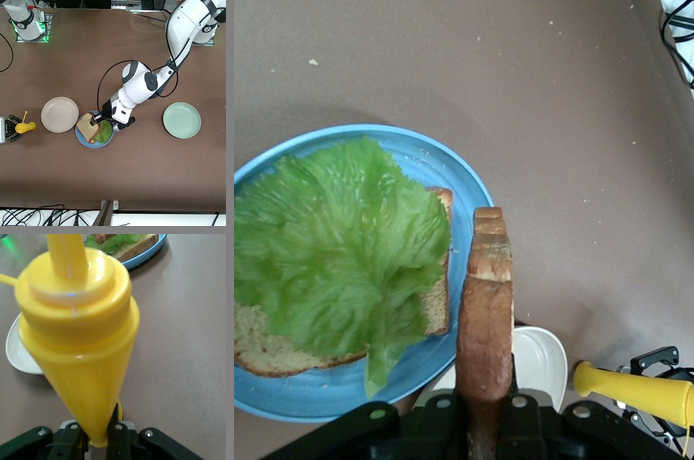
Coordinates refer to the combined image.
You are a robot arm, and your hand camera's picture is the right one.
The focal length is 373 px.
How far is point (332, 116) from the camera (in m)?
0.221
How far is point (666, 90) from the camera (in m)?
0.438
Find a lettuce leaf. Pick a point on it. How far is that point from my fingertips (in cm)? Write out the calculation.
Where the fingertips would meet: at (489, 374), depth ≈ 16.4 cm
Lettuce leaf: at (333, 254), depth ≈ 20.9 cm
Forward = object depth - fingertip depth = 20.9 - 16.4 = 4.5 cm
Right of the fingertips ≈ -9.1 cm
Down from the fingertips ≈ -5.1 cm
Distance = √(forward² + right² + down²) = √(4.5² + (-9.1)² + (-5.1)²) = 11.4 cm
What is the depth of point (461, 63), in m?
0.264
